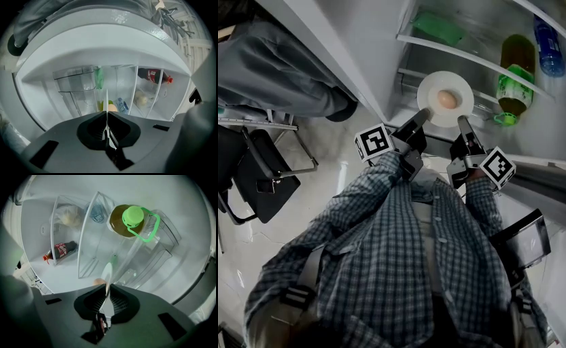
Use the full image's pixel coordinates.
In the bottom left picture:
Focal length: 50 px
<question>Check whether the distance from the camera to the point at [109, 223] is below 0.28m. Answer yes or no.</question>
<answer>yes</answer>
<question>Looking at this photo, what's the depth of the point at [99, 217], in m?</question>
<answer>The camera is 0.213m from the point at [99, 217].</answer>
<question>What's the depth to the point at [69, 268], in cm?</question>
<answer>The point at [69, 268] sits about 30.3cm away.</answer>
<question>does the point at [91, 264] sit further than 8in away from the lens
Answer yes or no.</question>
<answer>yes</answer>
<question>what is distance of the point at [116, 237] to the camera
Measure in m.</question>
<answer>I'd estimate 0.390m.</answer>
